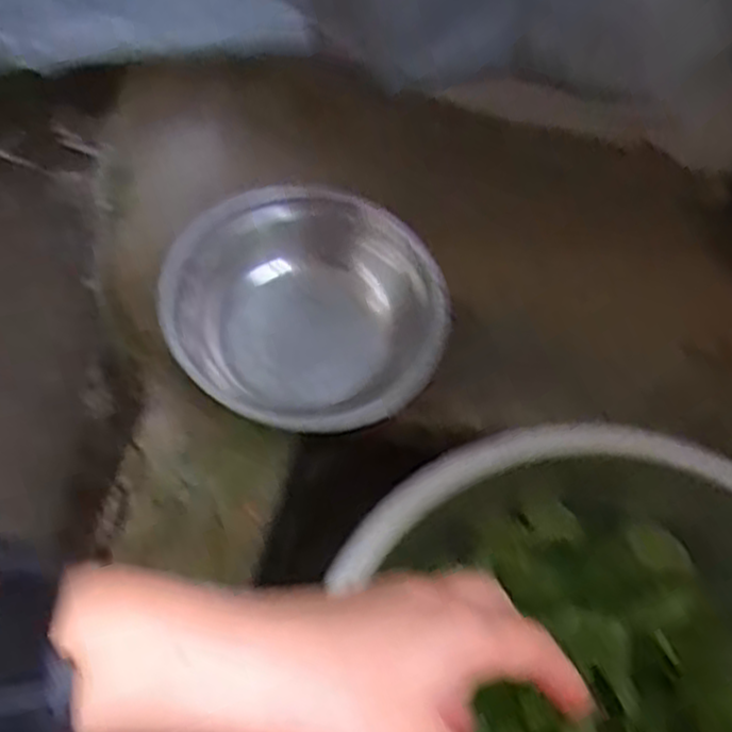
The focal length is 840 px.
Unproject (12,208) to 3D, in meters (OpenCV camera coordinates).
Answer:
(-0.375, -0.168, 0.888)

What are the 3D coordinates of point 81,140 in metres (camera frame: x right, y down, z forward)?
(-0.302, -0.239, 0.888)

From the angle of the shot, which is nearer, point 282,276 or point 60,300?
point 282,276

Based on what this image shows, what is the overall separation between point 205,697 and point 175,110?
0.764 meters

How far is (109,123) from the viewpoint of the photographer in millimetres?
887

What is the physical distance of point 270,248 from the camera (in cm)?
67.4

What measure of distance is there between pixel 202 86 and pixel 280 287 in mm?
319

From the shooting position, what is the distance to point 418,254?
618 millimetres

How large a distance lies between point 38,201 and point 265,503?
474 mm

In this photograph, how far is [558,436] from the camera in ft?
2.021

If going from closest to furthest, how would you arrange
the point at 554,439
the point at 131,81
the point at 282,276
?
the point at 554,439 → the point at 282,276 → the point at 131,81

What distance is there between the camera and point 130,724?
0.230 meters

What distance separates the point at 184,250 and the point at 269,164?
323 millimetres

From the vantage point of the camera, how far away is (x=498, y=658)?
0.281 m

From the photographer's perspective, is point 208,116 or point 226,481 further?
point 208,116

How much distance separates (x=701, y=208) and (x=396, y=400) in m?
0.524

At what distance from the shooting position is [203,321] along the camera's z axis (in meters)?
0.655

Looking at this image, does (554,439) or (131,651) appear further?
(554,439)

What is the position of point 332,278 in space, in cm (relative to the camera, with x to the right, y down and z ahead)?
(-2.6, -6.9, 66.0)

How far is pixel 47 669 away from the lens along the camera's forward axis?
8.78 inches

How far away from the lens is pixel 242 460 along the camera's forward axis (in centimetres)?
61.7

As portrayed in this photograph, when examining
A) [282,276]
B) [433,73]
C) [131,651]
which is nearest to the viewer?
[131,651]

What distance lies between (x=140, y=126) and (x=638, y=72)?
506 millimetres
